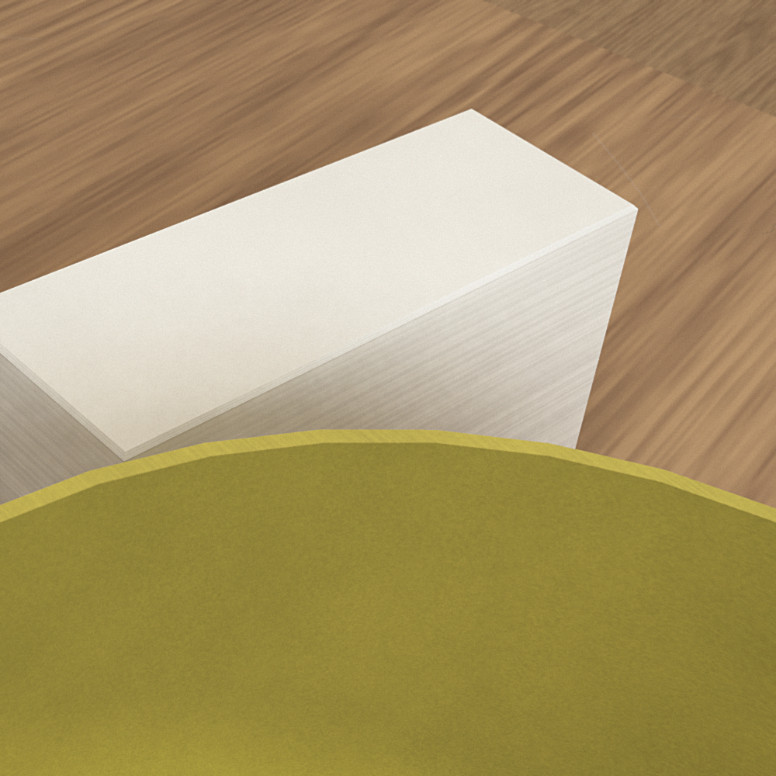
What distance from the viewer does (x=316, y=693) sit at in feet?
0.89

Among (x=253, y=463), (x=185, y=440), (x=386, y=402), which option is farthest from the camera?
(x=386, y=402)

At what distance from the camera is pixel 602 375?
0.45 m

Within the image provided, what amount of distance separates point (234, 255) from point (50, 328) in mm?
45

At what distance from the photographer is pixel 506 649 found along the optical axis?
0.27 m

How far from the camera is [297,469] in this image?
239mm

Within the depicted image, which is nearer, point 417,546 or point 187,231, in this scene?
point 417,546

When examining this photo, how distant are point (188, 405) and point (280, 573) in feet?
0.18

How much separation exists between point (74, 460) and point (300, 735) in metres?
0.07

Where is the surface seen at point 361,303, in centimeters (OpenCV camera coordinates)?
(-0.5, -1.7, 32.9)

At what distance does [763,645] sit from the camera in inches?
9.79

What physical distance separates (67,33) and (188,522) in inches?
14.50

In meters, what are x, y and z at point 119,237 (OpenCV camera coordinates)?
(-0.079, -0.044, 0.474)

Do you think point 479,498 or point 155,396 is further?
point 155,396

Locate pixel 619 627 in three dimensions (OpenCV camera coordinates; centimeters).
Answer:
(3.7, 3.8, 25.9)

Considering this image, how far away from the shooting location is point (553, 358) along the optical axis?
1.255 feet

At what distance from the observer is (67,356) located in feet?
1.00

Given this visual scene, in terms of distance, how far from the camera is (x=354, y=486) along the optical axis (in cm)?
24.4

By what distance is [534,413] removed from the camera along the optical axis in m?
0.39

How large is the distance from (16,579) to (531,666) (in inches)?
3.49

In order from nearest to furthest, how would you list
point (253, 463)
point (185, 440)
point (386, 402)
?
1. point (253, 463)
2. point (185, 440)
3. point (386, 402)

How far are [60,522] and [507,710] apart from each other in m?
0.09

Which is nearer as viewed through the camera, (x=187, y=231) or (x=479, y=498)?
(x=479, y=498)
